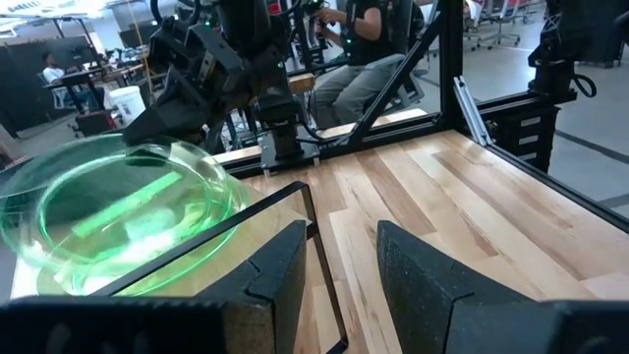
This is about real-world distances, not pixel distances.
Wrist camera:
Q1. Work out how far point (94, 129) is from point (568, 189).
A1. approx. 5256 mm

Q2. Camera-to-point (523, 192) range?
A2. approx. 459 mm

Q3. which one closer to camera, point (332, 191) or point (76, 106)?
A3. point (332, 191)

Q4. point (590, 114) vs point (94, 129), which is further away
A4. point (94, 129)

Q5. So how far away from us is point (568, 189) in this picture?
A5. approx. 444 mm

Q6. What is the distance between the camera and point (348, 209)?
A6. approx. 510 mm

